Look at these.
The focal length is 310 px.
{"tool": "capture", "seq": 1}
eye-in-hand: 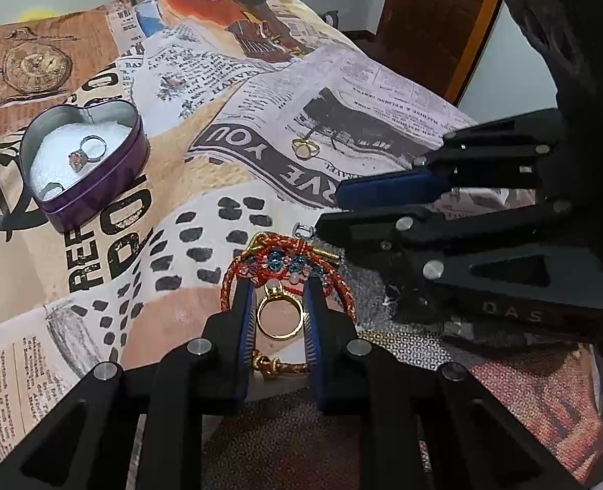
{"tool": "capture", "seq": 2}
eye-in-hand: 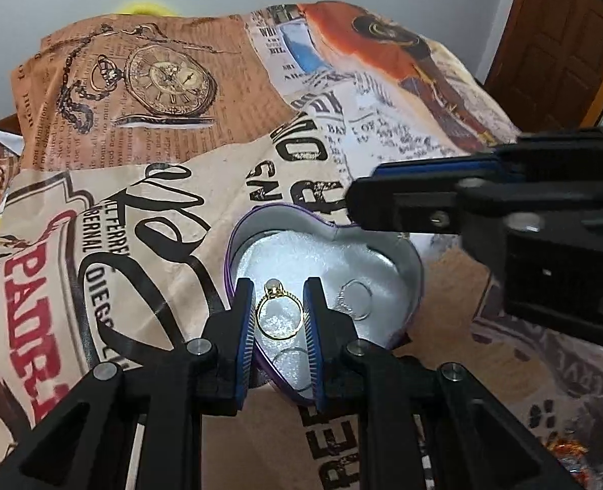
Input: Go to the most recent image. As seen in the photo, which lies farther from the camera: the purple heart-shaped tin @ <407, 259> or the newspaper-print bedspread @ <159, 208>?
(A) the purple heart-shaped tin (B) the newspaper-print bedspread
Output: (B) the newspaper-print bedspread
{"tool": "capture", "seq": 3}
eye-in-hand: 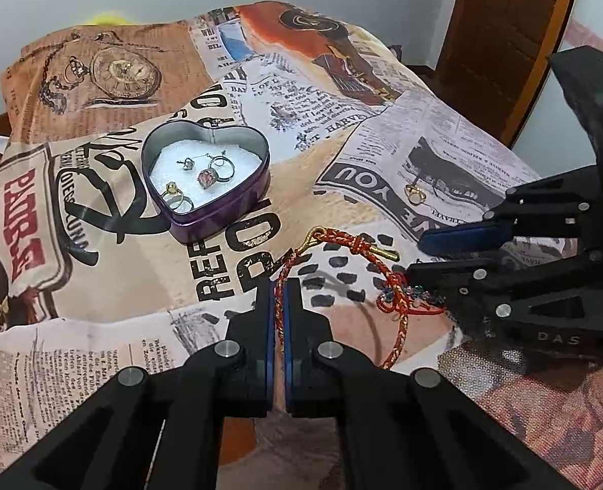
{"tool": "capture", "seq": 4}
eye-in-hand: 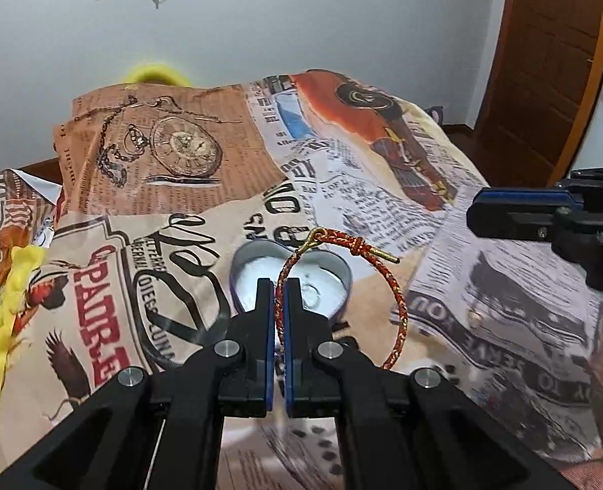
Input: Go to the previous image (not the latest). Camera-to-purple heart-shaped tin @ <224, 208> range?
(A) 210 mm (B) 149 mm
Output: (A) 210 mm
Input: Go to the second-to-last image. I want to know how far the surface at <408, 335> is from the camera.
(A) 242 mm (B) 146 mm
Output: (B) 146 mm
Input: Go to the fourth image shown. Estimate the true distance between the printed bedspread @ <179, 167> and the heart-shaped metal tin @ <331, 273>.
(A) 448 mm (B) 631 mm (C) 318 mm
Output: (C) 318 mm
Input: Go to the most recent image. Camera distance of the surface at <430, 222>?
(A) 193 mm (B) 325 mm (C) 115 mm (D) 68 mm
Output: (B) 325 mm
